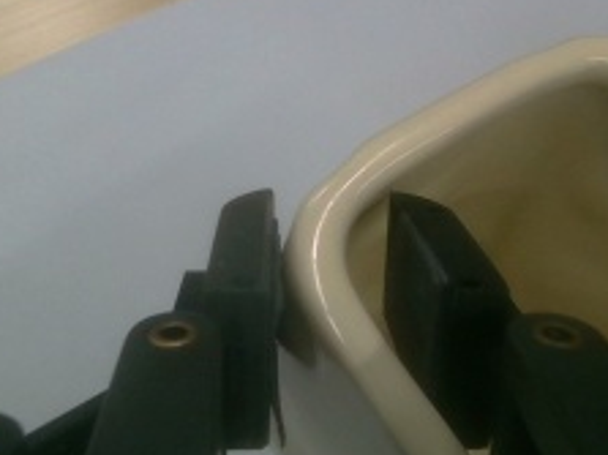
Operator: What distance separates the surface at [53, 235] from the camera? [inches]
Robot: 11 in
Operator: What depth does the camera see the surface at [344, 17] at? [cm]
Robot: 40 cm
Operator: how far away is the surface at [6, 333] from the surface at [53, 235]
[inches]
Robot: 2 in
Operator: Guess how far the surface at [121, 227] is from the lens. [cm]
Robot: 29 cm
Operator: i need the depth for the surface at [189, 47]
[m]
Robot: 0.36 m
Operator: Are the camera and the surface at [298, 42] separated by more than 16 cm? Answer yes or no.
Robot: Yes
